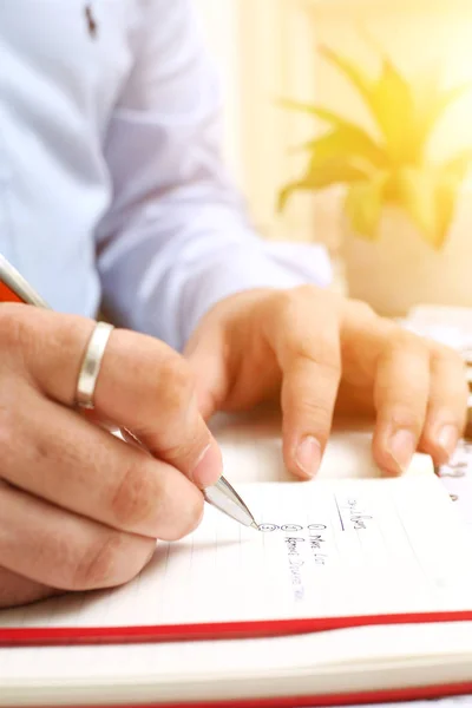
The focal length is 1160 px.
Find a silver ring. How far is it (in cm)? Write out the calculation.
Pixel: (92, 365)
Endpoints: (80, 407), (104, 322)
Span in the image = sqrt((104 - 80)**2 + (407 - 322)**2) = 88 px
True span ~ 2.0 cm
Distance = focal length * true span / span in the image = 1160 * 2.0 / 88 = 26.4 cm
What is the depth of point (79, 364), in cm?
26.2
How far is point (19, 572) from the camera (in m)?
0.269
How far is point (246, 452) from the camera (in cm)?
35.1
